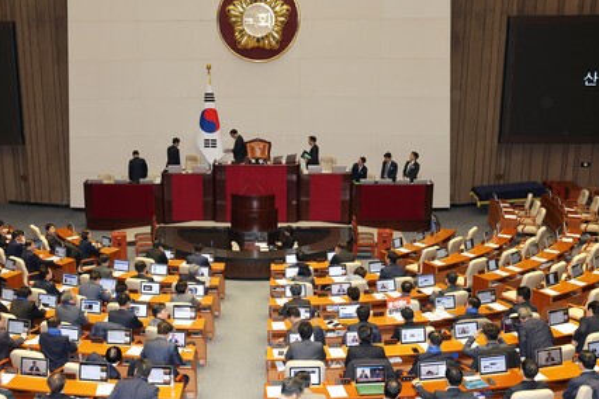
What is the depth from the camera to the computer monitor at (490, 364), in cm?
1021.1
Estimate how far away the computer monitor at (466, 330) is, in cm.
1169.5
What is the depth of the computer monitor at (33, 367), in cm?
1039.1
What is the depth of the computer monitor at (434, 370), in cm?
1008.6
